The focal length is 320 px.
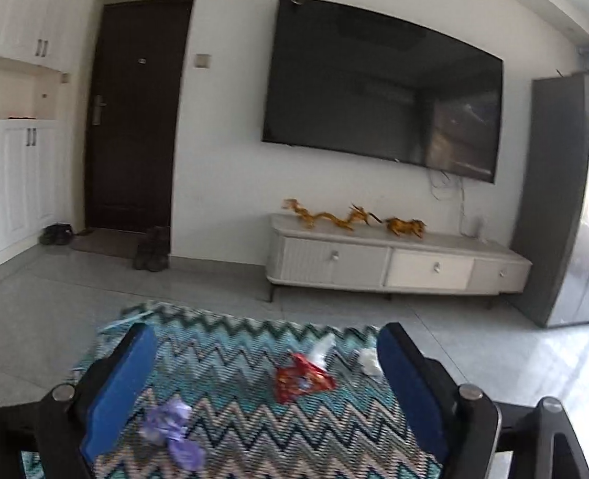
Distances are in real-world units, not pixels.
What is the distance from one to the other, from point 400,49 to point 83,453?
2017 mm

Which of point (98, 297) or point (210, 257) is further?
point (210, 257)

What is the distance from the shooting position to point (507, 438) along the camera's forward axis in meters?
0.062

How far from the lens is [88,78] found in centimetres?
196.8

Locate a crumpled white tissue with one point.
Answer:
[369, 359]

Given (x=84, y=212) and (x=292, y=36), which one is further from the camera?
(x=84, y=212)

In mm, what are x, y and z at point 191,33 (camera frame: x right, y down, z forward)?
(-568, -1188, 1511)

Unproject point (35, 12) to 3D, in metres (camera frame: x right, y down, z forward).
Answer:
(-1.661, -1.514, 1.178)

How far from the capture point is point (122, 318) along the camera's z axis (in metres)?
0.535

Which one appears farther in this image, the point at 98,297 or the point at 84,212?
the point at 84,212

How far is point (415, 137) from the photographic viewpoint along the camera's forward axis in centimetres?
173.2

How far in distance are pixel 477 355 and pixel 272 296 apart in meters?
1.143

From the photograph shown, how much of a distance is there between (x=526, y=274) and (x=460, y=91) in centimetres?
131.2

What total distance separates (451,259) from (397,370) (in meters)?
1.862

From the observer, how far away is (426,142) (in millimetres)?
1749

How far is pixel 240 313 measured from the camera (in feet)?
5.020

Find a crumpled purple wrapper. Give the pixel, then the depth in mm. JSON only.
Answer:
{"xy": [172, 430], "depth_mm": 307}

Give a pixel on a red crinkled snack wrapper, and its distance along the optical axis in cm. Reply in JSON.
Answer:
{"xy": [303, 380], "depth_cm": 42.6}

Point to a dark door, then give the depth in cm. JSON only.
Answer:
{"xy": [135, 115], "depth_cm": 214.5}

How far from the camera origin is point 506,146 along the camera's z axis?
73.16 inches

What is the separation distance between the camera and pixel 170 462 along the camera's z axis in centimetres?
28.6
